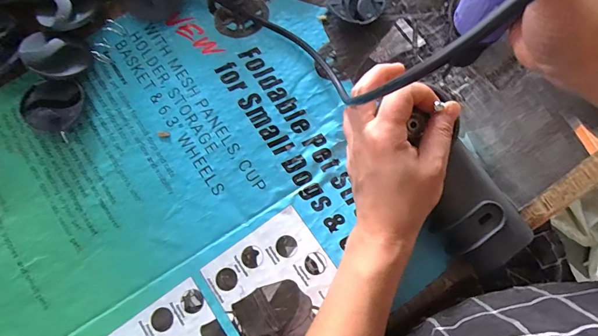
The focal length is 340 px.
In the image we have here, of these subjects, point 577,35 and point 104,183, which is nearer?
point 577,35

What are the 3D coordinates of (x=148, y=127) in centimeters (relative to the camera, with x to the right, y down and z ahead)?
(-14.3, -3.9, 32.0)

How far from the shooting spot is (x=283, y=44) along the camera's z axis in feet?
1.099

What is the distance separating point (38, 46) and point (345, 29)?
294 millimetres

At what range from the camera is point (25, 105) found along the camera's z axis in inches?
12.33

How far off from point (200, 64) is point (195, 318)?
9.33 inches

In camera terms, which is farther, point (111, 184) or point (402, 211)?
point (111, 184)

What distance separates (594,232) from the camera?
934mm

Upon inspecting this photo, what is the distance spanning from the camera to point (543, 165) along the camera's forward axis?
0.315m

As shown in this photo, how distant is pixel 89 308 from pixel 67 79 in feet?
0.697

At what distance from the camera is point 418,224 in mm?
250

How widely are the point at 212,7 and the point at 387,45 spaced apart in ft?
0.601

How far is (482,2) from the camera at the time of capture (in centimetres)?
21.3

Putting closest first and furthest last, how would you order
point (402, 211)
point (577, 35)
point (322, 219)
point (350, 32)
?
1. point (577, 35)
2. point (402, 211)
3. point (322, 219)
4. point (350, 32)

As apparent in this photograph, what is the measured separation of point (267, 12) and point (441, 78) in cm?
18.9

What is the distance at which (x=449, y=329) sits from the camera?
21.1 centimetres

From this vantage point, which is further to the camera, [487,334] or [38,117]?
[38,117]

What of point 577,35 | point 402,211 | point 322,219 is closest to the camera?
point 577,35

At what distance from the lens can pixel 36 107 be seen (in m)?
0.311

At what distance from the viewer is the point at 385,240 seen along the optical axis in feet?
0.803

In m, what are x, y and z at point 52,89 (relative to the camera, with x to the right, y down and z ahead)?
(-0.233, -0.075, 0.317)

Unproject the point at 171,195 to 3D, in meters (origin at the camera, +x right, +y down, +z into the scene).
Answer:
(-0.117, 0.025, 0.307)

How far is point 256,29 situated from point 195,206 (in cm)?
18.7
